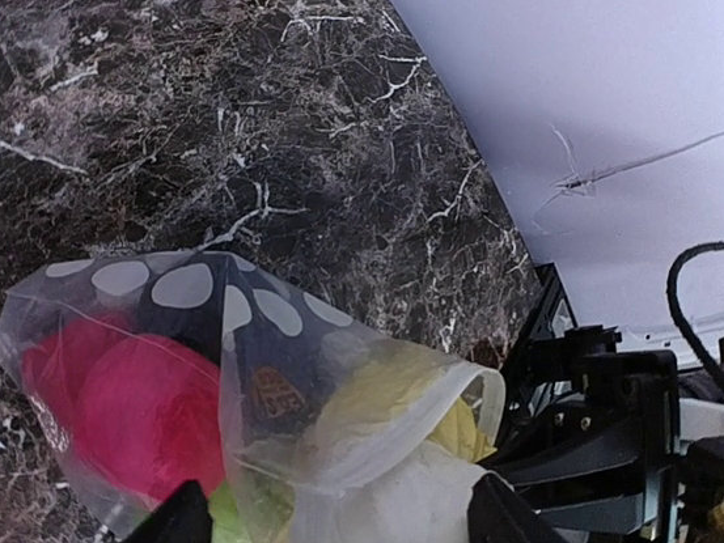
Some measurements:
How far off is the spot at pixel column 496, row 192 from whoever took this picture?
[1] 14.7 cm
[2] 139.2 cm
[3] 65.7 cm
[4] 31.0 cm
Answer: [3]
How far does the camera sit from the spot at pixel column 262, row 70?
[1] 190.7 cm
[2] 39.6 cm
[3] 112.9 cm
[4] 66.9 cm
Answer: [2]
the spot at pixel column 451, row 196 or the spot at pixel column 194, row 38 nearer to camera
[1] the spot at pixel column 194, row 38
[2] the spot at pixel column 451, row 196
Answer: [1]
what is distance of the spot at pixel column 466, row 54 to the camera
[1] 64.6 cm
[2] 21.6 cm
[3] 37.3 cm
[4] 111.9 cm
Answer: [1]
Check whether the distance from the camera to the spot at pixel column 36, row 105 exceeds 40 cm.
[1] Yes
[2] No
Answer: [2]
